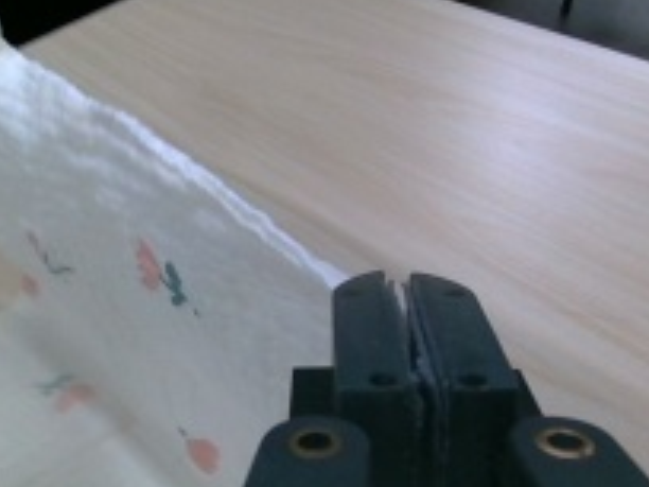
What's the distance to pixel (106, 68) from the camera position in cm?
Answer: 52.3
How distant is pixel (551, 233) from pixel (256, 144) in cm?
Answer: 18.2
please estimate depth for pixel (256, 144)
Give it in cm.
Answer: 41.6
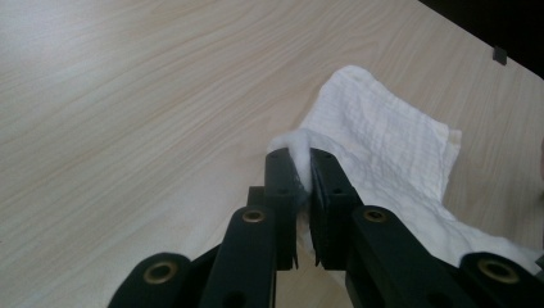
What's the distance to pixel (166, 60) from the camera position in cm?
Answer: 24.7
How distant is pixel (110, 257) from pixel (131, 23) in cm?
Answer: 21.1
please estimate depth for pixel (202, 163)
Give it in cm.
Answer: 20.4
